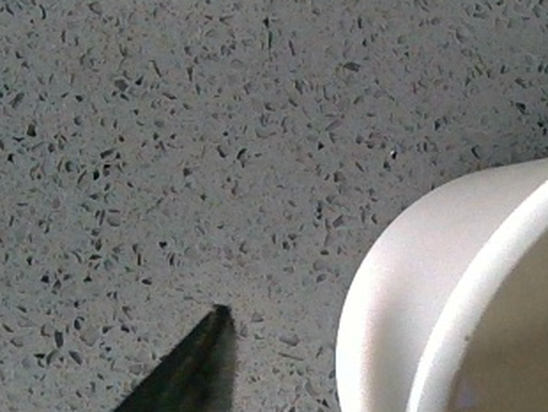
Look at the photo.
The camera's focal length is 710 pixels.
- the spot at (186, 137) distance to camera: 16 cm.
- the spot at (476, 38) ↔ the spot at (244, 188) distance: 7 cm.
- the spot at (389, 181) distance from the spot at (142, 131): 6 cm.
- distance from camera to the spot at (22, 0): 16 cm.
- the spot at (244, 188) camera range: 16 cm.
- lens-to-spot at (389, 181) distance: 16 cm.
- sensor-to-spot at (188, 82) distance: 16 cm.
